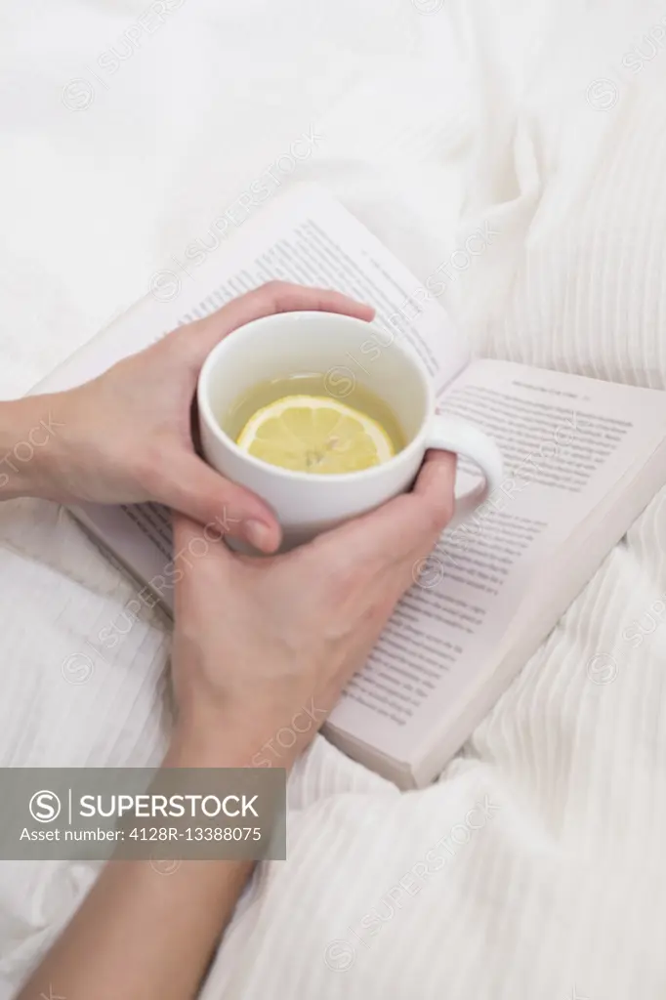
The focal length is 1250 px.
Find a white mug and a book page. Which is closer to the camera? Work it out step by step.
White mug: pixel (341, 372), depth ≈ 50.0 cm
Book page: pixel (237, 271), depth ≈ 57.8 cm
Comparison: 50.0 < 57.8
Closer to the camera: white mug
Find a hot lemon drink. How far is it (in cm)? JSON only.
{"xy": [314, 426], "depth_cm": 49.0}
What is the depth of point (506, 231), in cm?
64.3
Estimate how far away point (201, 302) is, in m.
0.569
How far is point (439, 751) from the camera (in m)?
0.478
